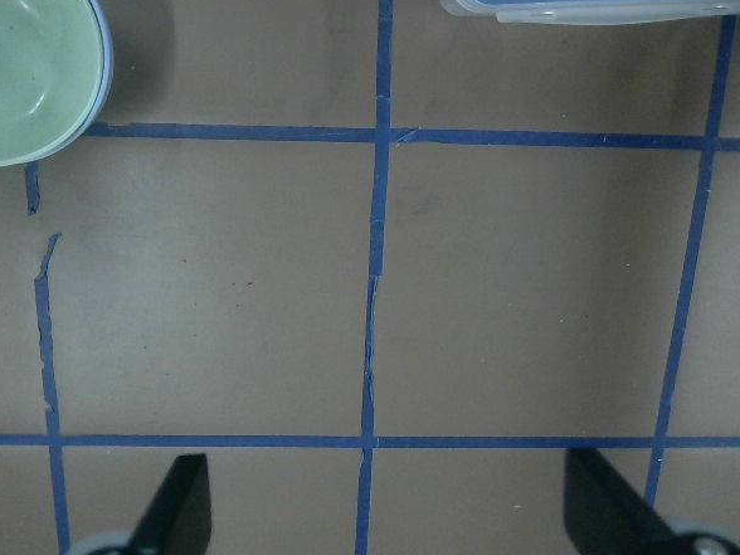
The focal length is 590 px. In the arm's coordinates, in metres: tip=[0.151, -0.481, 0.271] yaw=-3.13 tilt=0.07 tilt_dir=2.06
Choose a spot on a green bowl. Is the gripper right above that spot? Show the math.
Green bowl: at (19, 61)
Spot straight below the gripper: (345, 266)
Gap right in the picture ≈ -0.218 m
Gap up in the picture ≈ 0.150 m
Picture right, in the arm's axes = (cos(yaw), sin(yaw)) = (cos(-3.13), sin(-3.13)) = (-1.000, -0.012)
Picture up, in the arm's axes = (-sin(yaw), cos(yaw)) = (0.012, -1.000)
Move = gap right × picture right + gap up × picture up = -0.218 × (-1.000, -0.012) + 0.150 × (0.012, -1.000) = (0.220, -0.147) m
Target = tip + move = (0.151, -0.481) + (0.220, -0.147) = (0.371, -0.628) m
Length of the move = √(0.220² + (-0.147)²) = 0.265 m
Lined up (within 0.02 m)? 0.265 ≥ 0.02, so no
